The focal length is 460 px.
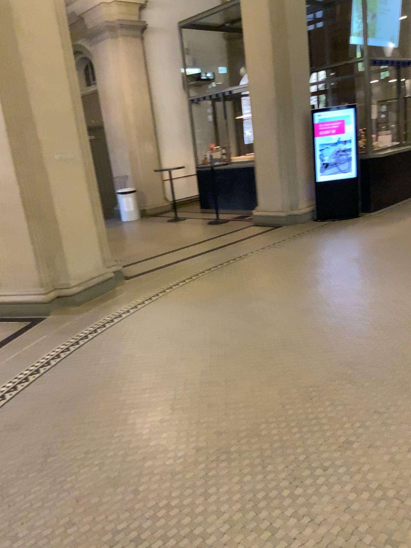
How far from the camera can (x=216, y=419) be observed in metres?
2.64

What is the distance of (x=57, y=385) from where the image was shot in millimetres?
3270

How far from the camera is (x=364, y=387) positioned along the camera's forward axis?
2758 mm

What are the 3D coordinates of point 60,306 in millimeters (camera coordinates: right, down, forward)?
(-1554, 410, 4914)

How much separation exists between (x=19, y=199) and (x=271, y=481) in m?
3.74

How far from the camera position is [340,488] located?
2.03 metres

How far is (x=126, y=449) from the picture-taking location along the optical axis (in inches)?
97.4

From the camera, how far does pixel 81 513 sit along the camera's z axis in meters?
2.08

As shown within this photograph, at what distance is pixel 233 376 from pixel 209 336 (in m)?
0.73

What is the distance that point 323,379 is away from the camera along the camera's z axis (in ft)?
9.57

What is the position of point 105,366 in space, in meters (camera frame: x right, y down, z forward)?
(-0.76, 0.74, 3.47)

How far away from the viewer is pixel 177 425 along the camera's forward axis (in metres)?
2.62

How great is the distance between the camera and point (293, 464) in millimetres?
2205

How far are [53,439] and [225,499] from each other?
3.74 ft

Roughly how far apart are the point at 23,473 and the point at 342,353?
2.14 meters

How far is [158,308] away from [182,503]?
102 inches

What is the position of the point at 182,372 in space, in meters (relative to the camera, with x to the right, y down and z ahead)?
(-0.16, 0.74, 3.23)

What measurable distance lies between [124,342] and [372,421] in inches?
84.0

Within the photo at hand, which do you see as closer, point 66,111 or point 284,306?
point 284,306
